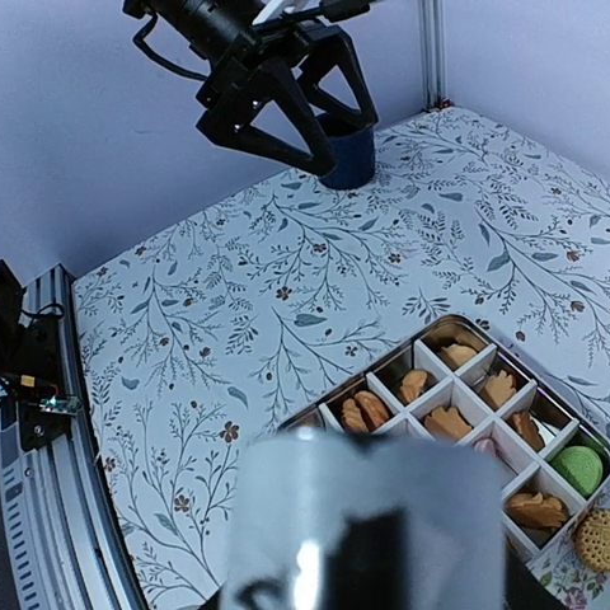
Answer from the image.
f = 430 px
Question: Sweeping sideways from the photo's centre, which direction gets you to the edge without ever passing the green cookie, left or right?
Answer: left

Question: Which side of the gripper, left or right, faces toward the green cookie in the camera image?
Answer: right

